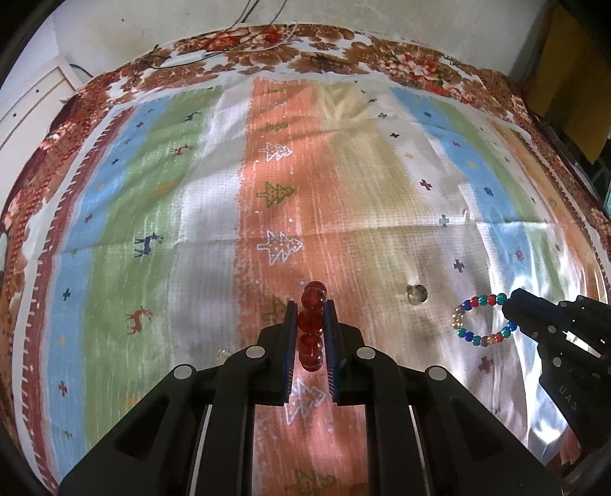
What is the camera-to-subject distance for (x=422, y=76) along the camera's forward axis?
510 millimetres

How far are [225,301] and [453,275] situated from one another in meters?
0.228

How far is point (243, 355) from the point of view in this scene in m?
0.075

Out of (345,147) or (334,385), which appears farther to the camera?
(345,147)

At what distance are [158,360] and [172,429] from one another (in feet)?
0.511

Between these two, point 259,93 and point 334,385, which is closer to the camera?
point 334,385

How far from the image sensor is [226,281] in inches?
7.78

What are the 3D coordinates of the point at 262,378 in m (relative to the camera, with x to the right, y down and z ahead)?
(-0.016, 0.042, 0.069)

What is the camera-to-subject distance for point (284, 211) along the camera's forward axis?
240 mm

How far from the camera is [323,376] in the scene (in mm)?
166

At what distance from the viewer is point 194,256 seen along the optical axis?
0.205 m

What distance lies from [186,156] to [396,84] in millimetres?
519

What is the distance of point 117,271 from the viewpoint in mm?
186

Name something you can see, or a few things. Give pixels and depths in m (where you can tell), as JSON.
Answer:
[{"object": "bedspread", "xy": [214, 214], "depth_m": 0.230}, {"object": "multicoloured bead bracelet", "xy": [482, 319]}]

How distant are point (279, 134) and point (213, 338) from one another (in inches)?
10.75

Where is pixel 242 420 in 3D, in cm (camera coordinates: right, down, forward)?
(-1.8, 4.4, 4.8)

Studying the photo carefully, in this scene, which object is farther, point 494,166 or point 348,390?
point 494,166

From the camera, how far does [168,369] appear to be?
152 millimetres
